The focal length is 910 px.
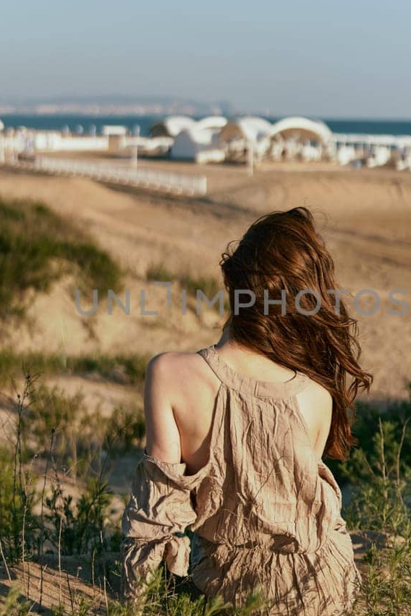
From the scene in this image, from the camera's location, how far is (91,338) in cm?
1113

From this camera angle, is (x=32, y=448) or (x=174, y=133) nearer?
(x=32, y=448)

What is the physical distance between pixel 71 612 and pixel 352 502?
6.68 ft

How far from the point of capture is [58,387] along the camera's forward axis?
7.73 metres

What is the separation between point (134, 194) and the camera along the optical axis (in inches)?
959

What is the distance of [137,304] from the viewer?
1212 centimetres

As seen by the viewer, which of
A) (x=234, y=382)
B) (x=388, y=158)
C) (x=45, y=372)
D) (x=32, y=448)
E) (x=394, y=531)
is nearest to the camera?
(x=234, y=382)

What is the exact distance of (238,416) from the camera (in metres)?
2.73

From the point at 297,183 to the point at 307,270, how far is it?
23472mm

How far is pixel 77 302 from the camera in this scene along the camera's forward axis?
37.7ft

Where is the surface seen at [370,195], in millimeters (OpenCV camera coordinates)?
(4661, -3174, 25579)

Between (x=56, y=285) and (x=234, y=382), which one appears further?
(x=56, y=285)

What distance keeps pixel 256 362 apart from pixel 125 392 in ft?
18.6

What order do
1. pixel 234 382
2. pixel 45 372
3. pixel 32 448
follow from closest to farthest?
pixel 234 382
pixel 32 448
pixel 45 372

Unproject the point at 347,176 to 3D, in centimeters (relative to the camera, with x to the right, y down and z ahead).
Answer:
(430, -398, 2748)

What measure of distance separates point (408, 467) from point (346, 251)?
528 inches

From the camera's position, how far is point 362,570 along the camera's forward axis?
3.36 m

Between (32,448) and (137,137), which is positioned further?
(137,137)

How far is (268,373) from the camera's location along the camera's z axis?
2784mm

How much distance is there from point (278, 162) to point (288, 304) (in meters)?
33.7

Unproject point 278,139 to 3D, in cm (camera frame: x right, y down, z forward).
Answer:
(327, -755, 4083)

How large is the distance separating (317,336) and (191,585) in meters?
0.91

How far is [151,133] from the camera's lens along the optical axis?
51547 mm
